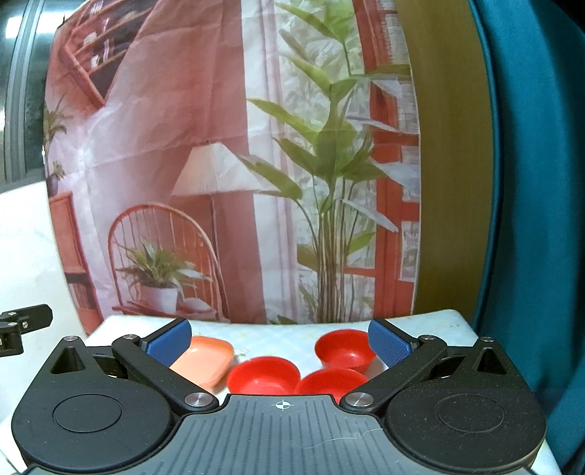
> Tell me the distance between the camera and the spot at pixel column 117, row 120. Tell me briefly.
About 0.635 metres from the camera.
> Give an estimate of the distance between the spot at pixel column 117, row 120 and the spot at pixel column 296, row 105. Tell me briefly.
About 0.528 metres apart.
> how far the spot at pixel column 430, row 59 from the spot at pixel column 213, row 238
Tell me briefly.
Roughly 0.724 metres in a straight line.
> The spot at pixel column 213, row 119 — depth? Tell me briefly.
Around 0.594 metres.
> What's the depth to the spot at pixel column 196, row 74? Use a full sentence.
The camera is 0.561 metres from the spot at pixel column 196, row 74.
